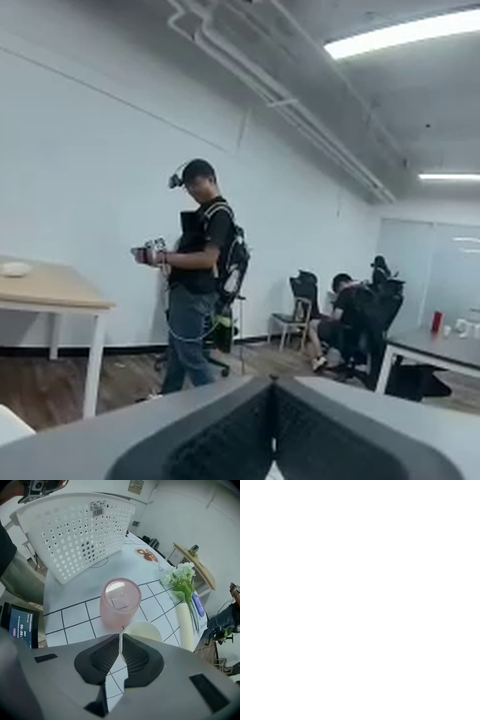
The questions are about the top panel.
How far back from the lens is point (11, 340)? Looks like 188.5 cm.
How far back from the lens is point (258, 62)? Looks like 280.8 cm.
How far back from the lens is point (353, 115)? Looks like 429.0 cm.
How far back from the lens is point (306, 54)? Looks like 317.1 cm.
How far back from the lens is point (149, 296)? Looks like 267.8 cm.
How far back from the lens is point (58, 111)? Looks like 196.5 cm.
